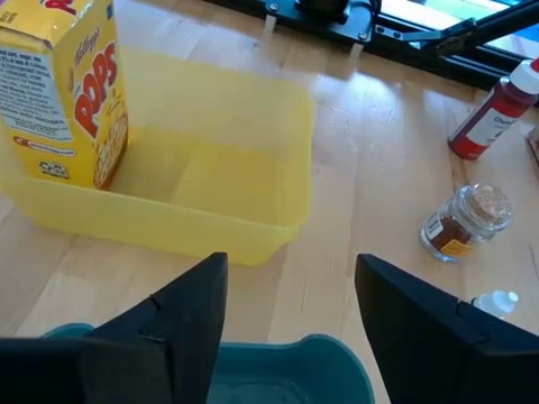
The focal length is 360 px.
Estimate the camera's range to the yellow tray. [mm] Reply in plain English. Roughly 281 mm from the viewpoint.
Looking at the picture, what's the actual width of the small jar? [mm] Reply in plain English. Best guess: 37 mm.
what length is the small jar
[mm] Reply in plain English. About 65 mm.
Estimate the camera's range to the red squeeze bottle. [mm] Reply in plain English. Approximately 304 mm.
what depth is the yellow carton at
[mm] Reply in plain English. Roughly 156 mm from the viewpoint.
